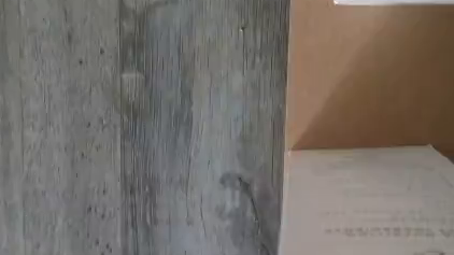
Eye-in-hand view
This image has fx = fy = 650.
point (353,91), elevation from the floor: 7 cm
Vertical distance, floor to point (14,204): 0 cm
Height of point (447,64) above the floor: 8 cm
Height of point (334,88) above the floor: 7 cm
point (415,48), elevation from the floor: 7 cm
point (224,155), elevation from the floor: 0 cm
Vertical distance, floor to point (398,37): 7 cm
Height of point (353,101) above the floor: 7 cm
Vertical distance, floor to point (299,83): 7 cm
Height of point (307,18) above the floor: 7 cm
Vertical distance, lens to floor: 36 cm
